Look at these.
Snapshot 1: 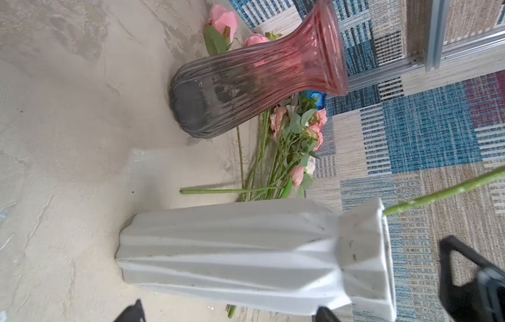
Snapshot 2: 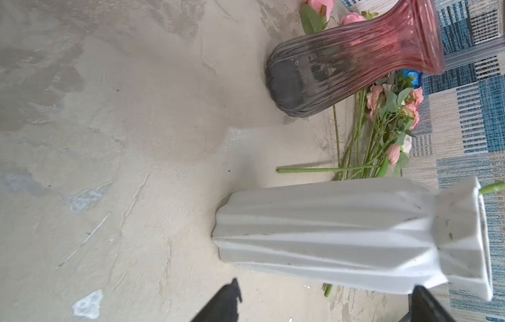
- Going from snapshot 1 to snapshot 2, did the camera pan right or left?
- Left.
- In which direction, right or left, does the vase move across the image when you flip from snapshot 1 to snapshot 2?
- Right.
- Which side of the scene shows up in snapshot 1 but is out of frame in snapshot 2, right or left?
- Right.
